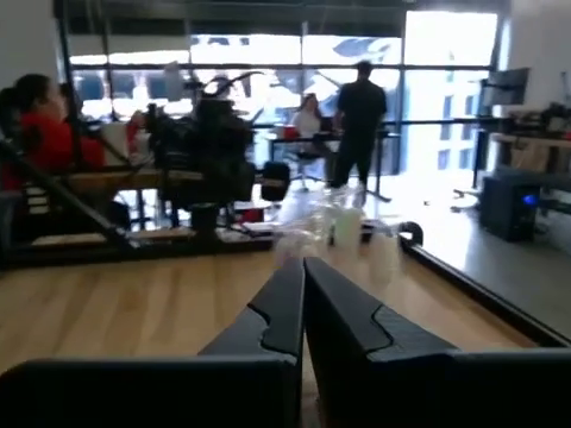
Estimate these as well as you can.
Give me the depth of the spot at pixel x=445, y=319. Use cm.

49.9 centimeters

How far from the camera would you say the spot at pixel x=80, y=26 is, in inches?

132.2 inches

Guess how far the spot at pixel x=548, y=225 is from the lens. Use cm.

327.4 centimeters

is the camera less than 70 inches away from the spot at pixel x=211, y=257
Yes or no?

Yes

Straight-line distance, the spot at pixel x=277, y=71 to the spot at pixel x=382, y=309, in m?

4.614 meters

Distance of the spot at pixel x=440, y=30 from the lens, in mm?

4502 millimeters

